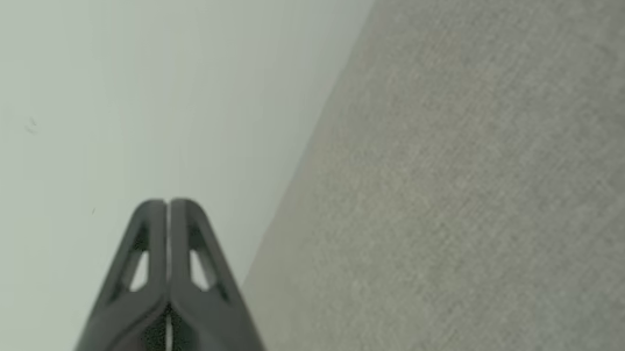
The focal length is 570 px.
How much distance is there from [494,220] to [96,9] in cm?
46.1

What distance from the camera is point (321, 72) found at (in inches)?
25.08

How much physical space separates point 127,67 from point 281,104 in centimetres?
17.4

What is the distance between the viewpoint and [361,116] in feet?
1.160

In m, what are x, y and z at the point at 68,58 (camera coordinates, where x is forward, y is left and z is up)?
(0.568, 0.255, 0.126)

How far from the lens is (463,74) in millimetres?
273

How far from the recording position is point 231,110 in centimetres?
63.9

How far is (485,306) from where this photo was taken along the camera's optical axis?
22.8cm

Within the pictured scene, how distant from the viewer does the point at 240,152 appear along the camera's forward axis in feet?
2.197

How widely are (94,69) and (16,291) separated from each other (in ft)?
1.132

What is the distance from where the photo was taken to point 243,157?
2.211 feet

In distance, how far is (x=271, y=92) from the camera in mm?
639

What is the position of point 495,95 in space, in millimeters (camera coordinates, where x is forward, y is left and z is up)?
(251, -69, 31)

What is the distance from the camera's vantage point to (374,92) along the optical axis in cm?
34.4

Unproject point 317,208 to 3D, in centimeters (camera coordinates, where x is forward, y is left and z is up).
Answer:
(38.0, -0.2, -2.1)

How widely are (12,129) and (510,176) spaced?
0.544 meters
